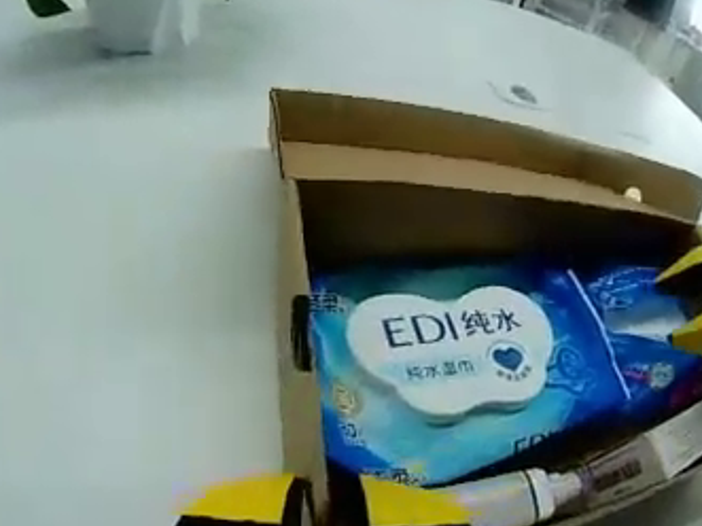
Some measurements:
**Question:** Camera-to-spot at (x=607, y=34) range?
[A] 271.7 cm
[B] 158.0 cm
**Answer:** [A]

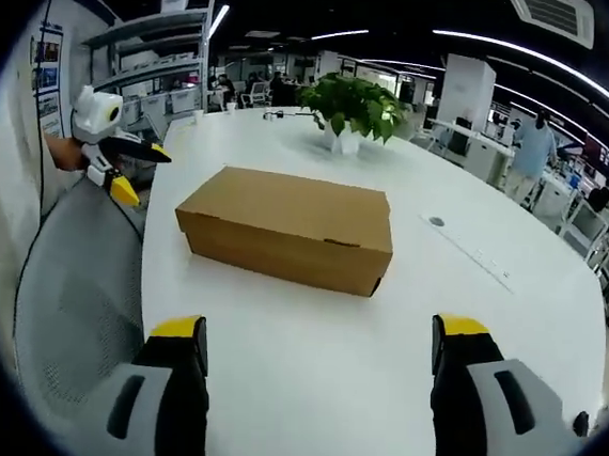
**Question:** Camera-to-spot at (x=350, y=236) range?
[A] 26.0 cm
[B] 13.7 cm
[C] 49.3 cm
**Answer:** [A]

